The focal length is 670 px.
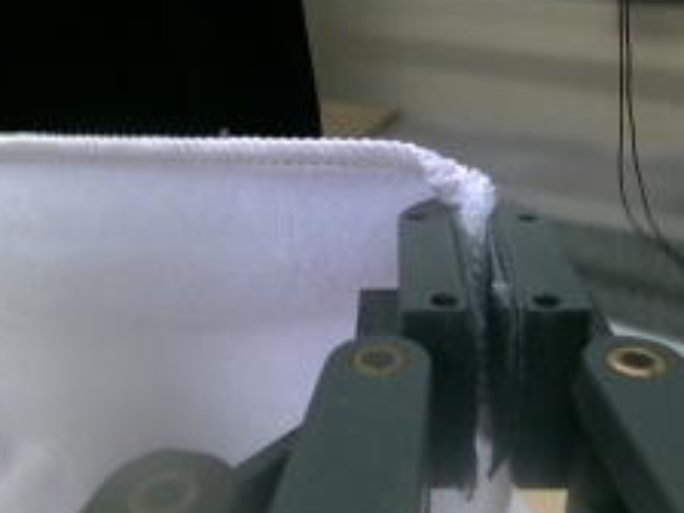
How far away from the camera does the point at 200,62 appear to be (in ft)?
5.10

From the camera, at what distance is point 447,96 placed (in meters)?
1.67

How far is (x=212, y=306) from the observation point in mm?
157

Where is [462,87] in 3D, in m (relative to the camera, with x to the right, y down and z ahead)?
(0.303, -0.425, 1.620)

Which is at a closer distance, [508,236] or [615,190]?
[508,236]

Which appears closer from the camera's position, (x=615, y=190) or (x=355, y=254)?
(x=355, y=254)

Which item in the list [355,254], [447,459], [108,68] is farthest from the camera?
[108,68]

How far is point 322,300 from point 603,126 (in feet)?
4.88

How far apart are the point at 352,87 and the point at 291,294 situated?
1745 mm

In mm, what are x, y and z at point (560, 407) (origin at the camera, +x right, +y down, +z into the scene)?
(26, 18, 78)

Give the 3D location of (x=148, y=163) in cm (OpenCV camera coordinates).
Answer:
(-4.0, -2.0, 14.2)

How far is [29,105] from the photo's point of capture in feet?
4.29

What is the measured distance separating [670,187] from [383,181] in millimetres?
1586

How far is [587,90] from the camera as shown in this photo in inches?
56.45

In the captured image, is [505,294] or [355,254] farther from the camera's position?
[355,254]

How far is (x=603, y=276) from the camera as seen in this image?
4.874 ft

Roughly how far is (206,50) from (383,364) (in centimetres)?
156.1

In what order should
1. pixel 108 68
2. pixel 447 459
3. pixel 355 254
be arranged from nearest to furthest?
pixel 447 459 → pixel 355 254 → pixel 108 68

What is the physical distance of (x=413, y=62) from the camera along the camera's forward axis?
65.37 inches

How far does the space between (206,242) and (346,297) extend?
0.107 feet

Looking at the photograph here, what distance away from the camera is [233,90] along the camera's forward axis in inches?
62.04

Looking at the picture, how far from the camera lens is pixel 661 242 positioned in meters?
1.53

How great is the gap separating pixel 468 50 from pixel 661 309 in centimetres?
74.1
